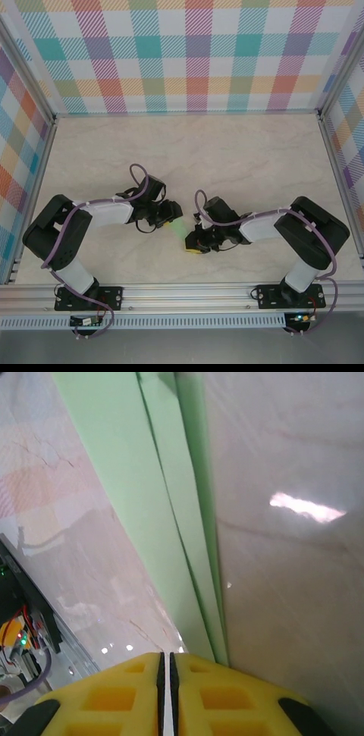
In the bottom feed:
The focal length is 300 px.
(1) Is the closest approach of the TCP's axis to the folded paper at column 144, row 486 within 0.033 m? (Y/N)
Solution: N.
